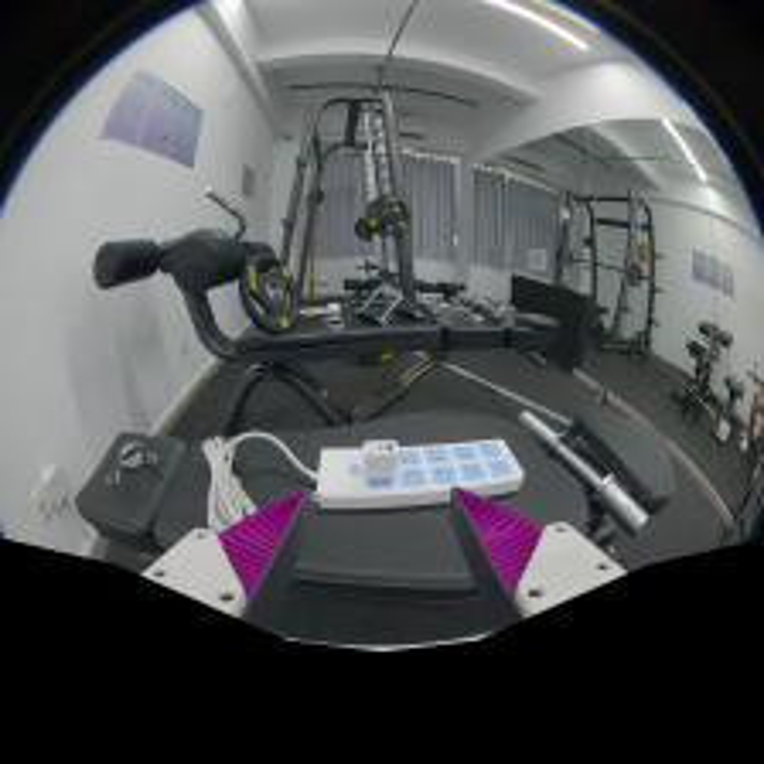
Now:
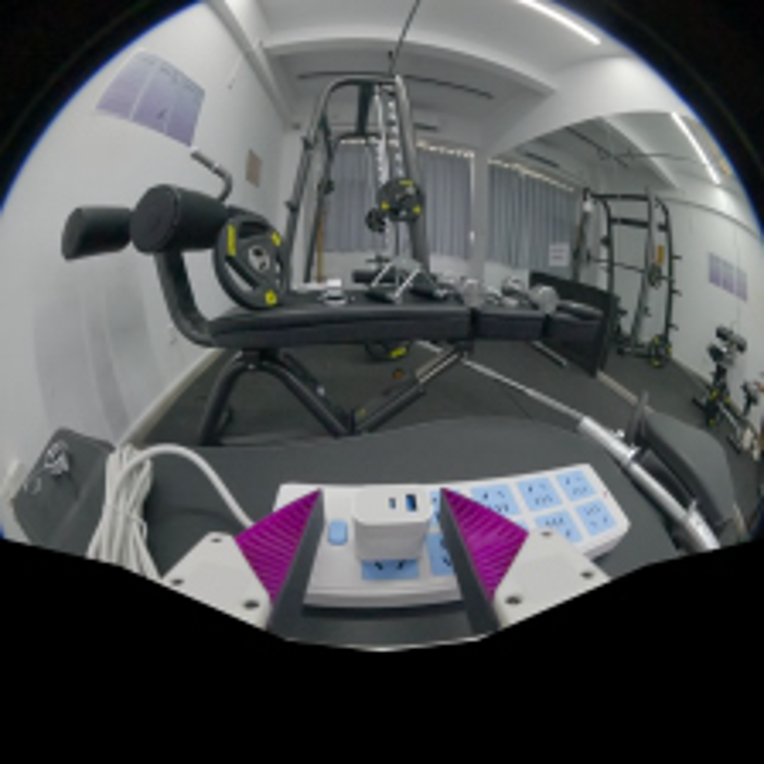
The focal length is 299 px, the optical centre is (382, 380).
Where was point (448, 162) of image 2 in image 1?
[434, 168]
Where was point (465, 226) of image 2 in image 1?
[450, 230]
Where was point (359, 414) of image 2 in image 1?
[355, 412]
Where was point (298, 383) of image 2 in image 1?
[306, 388]
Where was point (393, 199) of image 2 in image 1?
[380, 216]
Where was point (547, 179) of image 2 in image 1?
[531, 182]
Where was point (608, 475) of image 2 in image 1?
[526, 450]
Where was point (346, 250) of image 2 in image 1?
[336, 256]
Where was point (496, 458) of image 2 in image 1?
[444, 436]
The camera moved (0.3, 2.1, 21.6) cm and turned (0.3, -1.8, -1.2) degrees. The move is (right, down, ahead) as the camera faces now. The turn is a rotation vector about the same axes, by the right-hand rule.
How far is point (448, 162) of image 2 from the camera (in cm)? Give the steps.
In image 1: (434, 168)
Lens distortion: too large to triangulate
Estimated depth ≈ 347.7 cm
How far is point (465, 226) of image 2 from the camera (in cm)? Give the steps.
In image 1: (450, 230)
Lens distortion: too large to triangulate
Estimated depth ≈ 393.1 cm
